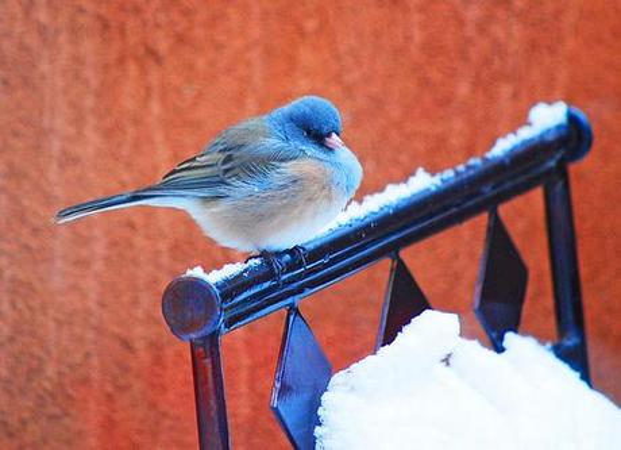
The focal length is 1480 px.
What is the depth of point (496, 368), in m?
0.640
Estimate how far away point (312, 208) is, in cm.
76.9
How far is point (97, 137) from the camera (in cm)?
93.7
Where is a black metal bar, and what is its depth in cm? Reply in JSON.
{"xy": [381, 242], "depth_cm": 66.1}
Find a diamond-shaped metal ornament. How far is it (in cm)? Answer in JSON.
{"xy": [500, 283], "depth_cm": 72.3}
